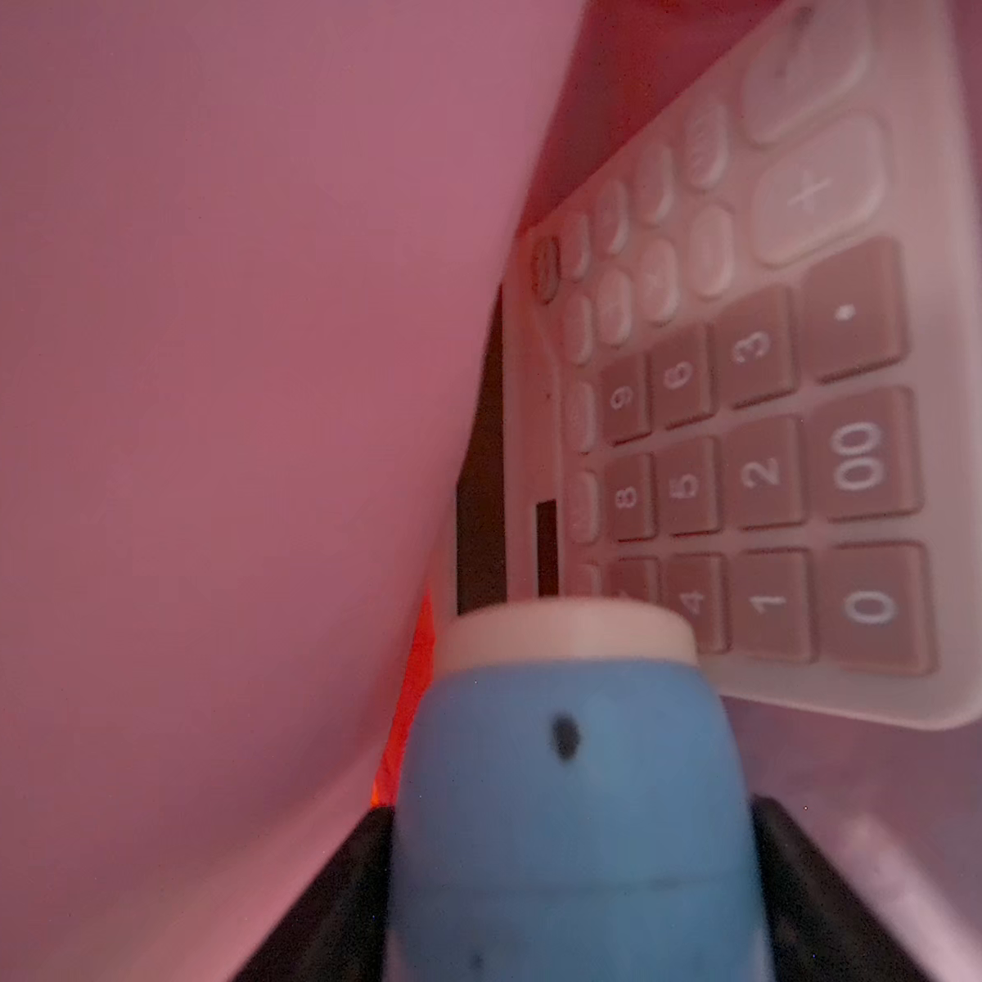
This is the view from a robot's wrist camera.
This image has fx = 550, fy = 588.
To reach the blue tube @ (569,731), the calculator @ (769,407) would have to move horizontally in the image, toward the left.
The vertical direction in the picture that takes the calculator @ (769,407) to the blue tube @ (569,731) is down.
